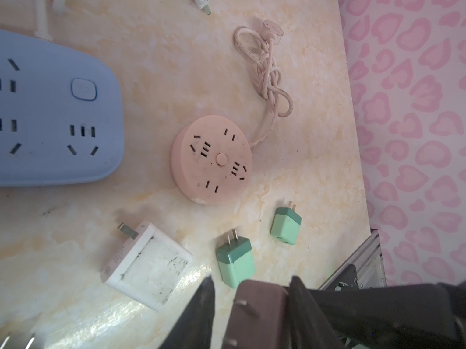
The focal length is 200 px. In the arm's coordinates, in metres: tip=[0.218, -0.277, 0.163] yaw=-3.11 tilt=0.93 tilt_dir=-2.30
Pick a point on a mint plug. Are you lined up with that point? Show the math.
Mint plug: pixel (236, 262)
Where the gripper would land, going straight down: (250, 287)
Offset right in the image ≈ 0.095 m (as if seen from straight overhead; perspective puts the point's pixel left of the landing spot)
Offset up in the image ≈ -0.029 m (as if seen from straight overhead; perspective puts the point's pixel above the landing spot)
Image right, in the arm's axes = (cos(yaw), sin(yaw)) = (cos(-3.11), sin(-3.11)) = (-1.000, -0.032)
Image up, in the arm's axes = (-sin(yaw), cos(yaw)) = (0.032, -1.000)
Move = offset right · image right + offset up · image up = 0.095 · (-1.000, -0.032) + (-0.029) · (0.032, -1.000) = (-0.096, 0.026) m
Target = tip + move = (0.218, -0.277) + (-0.096, 0.026) = (0.122, -0.251) m
Distance to move = √((-0.096)² + 0.026²) = 0.099 m
Lined up (within 0.02 m)? 0.099 ≥ 0.02, so no
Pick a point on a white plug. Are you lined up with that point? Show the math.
White plug: pixel (146, 267)
Where the gripper would land, going straight down: (250, 287)
Offset right in the image ≈ -0.007 m
Offset up in the image ≈ -0.015 m (as if seen from straight overhead; perspective puts the point's pixel above the landing spot)
Image right, in the arm's axes = (cos(yaw), sin(yaw)) = (cos(-3.11), sin(-3.11)) = (-1.000, -0.032)
Image up, in the arm's axes = (-sin(yaw), cos(yaw)) = (0.032, -1.000)
Move = offset right · image right + offset up · image up = -0.007 · (-1.000, -0.032) + (-0.015) · (0.032, -1.000) = (0.007, 0.015) m
Target = tip + move = (0.218, -0.277) + (0.007, 0.015) = (0.225, -0.262) m
Distance to move = √(0.007² + 0.015²) = 0.017 m
Lined up (within 0.02 m)? 0.017 < 0.02, so yes
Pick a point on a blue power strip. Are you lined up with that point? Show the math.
Blue power strip: pixel (37, 110)
Where the gripper would land, going straight down: (250, 287)
Offset right in the image ≈ -0.087 m
Offset up in the image ≈ 0.097 m
Image right, in the arm's axes = (cos(yaw), sin(yaw)) = (cos(-3.11), sin(-3.11)) = (-1.000, -0.032)
Image up, in the arm's axes = (-sin(yaw), cos(yaw)) = (0.032, -1.000)
Move = offset right · image right + offset up · image up = -0.087 · (-1.000, -0.032) + 0.097 · (0.032, -1.000) = (0.090, -0.094) m
Target = tip + move = (0.218, -0.277) + (0.090, -0.094) = (0.308, -0.371) m
Distance to move = √(0.090² + (-0.094)²) = 0.130 m
Lined up (within 0.02 m)? 0.130 ≥ 0.02, so no
